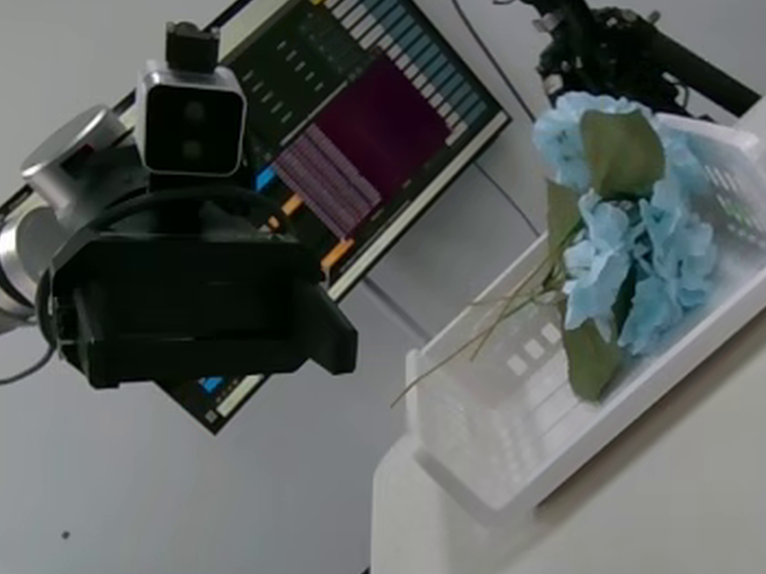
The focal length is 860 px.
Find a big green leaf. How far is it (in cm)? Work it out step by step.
Position in the image: (616, 156)
Opposite edges: (585, 154), (662, 154)
Span in the image = 662 − 585 = 77 px
Actual span ≈ 6.4 cm
Depth = focal length × actual span ÷ span in the image = 860 × 6.4 ÷ 77 = 71.5 cm
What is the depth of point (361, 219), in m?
2.076
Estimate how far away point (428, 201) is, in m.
2.139
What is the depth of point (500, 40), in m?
2.223
